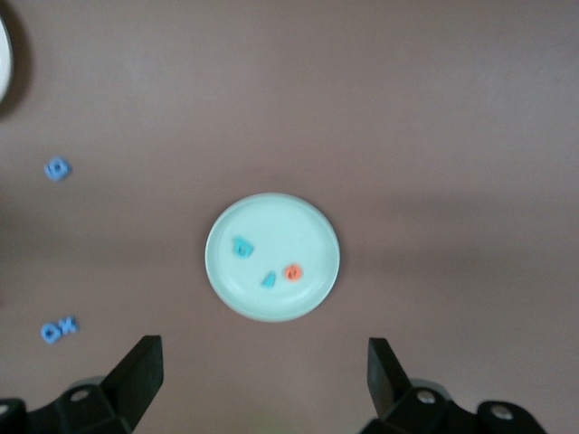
Q: Depth of the point at (303,314) from the viewer? Tell me briefly.
A: Its depth is about 56.6 cm.
Q: I'd like the distance from the camera to the point at (412,216). Tell me briefly.
A: Estimated at 52.0 cm.
Q: please estimate depth for the point at (164,107)
Tell me briefly.
A: Its depth is about 49.3 cm.
Q: Find which of the point at (532,258) and the point at (485,46) lies farther from the camera. Tell me briefly.
A: Looks like the point at (532,258).
Q: From this vantage point, how far off is the point at (552,80)? Tell me briefly.
A: Looks like 46.6 cm.
Q: Tell me the distance from the camera to the point at (549,297). Tell me briefly.
A: I'd estimate 54.4 cm.
Q: distance from the point at (549,297) to the point at (303,314)? Tell me briefly.
A: Best guess: 38.7 cm.
Q: In the actual world, the point at (552,80) is how far from the point at (164,107)? Tell me briefly.
A: Close to 53.2 cm.
